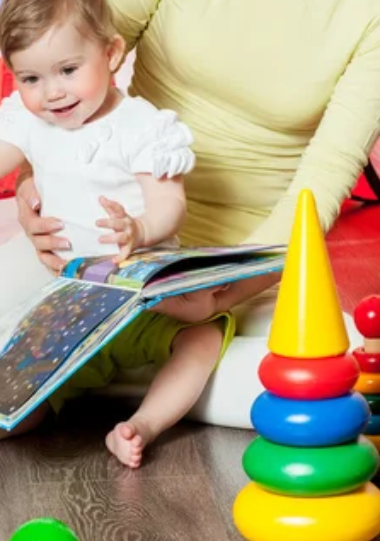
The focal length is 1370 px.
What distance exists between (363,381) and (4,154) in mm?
525

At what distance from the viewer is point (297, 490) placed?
1.27 meters

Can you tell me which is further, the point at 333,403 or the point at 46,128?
the point at 46,128

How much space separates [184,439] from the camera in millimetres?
1642

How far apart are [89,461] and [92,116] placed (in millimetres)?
405

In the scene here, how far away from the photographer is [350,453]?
1.28 metres

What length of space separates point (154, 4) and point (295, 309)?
67 cm

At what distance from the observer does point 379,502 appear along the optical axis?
1297 millimetres

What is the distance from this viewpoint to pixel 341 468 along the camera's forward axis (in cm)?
126

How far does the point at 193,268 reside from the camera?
4.85 feet

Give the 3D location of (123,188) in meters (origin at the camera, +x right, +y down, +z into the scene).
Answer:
(-0.08, -0.10, 1.62)

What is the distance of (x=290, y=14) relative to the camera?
5.52ft

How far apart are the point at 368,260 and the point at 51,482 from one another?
1313mm

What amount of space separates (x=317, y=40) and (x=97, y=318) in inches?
19.1

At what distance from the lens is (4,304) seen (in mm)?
1667

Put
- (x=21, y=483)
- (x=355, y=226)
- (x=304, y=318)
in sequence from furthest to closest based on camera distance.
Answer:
(x=355, y=226) > (x=21, y=483) > (x=304, y=318)

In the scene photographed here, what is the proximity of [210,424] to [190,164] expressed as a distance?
1.07ft

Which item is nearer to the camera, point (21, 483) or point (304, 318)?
point (304, 318)

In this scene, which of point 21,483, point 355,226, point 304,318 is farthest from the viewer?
point 355,226

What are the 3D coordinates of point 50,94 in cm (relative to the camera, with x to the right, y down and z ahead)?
(-16, -20, 157)

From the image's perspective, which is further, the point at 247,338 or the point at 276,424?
the point at 247,338

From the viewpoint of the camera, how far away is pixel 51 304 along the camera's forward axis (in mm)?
1529

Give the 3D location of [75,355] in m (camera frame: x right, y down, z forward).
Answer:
(-0.12, 0.09, 1.41)
